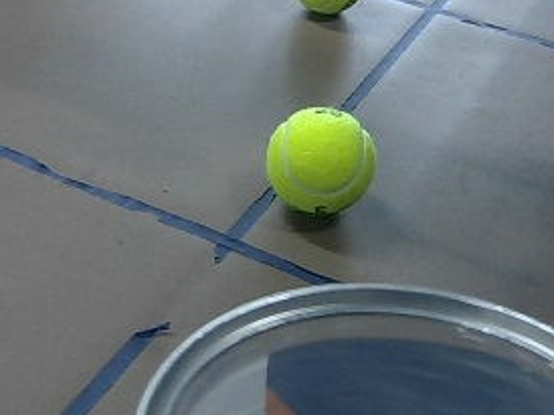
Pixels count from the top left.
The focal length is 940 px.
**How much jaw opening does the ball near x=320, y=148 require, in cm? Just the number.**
6.6

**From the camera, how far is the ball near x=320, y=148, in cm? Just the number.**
56.2

